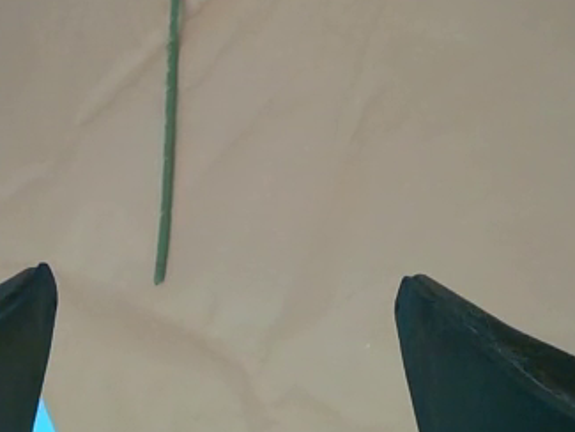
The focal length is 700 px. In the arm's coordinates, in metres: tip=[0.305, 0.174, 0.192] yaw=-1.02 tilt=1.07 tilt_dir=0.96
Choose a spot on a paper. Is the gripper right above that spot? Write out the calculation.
Paper: pixel (489, 23)
Where the gripper would land: (479, 265)
Error right in the image ≈ 0.007 m
Error up in the image ≈ 0.101 m
Image right, in the arm's axes = (cos(yaw), sin(yaw)) = (cos(-1.02), sin(-1.02)) = (0.523, -0.852)
Image up, in the arm's axes = (-sin(yaw), cos(yaw)) = (0.852, 0.523)
Move = error right × image right + error up × image up = 0.007 × (0.523, -0.852) + 0.101 × (0.852, 0.523) = (0.090, 0.047) m
Goal = tip + move = (0.305, 0.174) + (0.090, 0.047) = (0.395, 0.221) m
Distance to move = √(0.090² + 0.047²) = 0.102 m
Lined up (within 0.02 m)? 0.102 ≥ 0.02, so no
